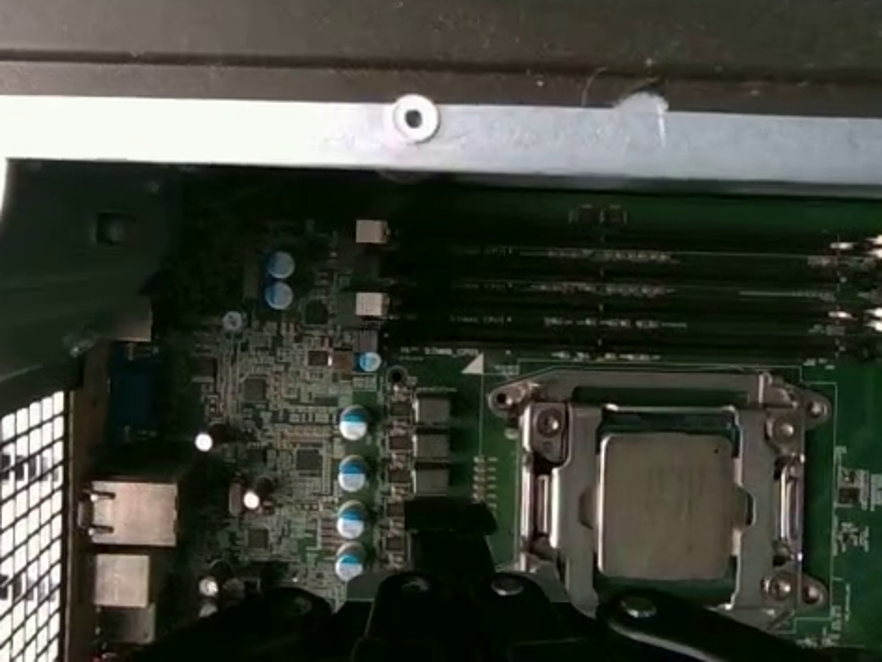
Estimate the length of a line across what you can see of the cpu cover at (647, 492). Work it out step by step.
True size ≈ 8.5 cm
Edge pixels: (516, 486), (803, 500)
Size in pixels = √((803 - 516)² + (500 - 486)²) = 287 px
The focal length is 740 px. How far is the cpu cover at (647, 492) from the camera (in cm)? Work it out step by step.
Depth = focal length × true size / size in pixels = 740 × 8.5 / 287 = 21.9 cm
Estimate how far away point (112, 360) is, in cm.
21.1
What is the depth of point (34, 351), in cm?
13.9
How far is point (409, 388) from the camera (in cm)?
22.1
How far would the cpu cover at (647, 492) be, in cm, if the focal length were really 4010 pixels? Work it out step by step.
Depth = focal length × true size / size in pixels = 4010 × 8.5 / 287 = 118.8 cm
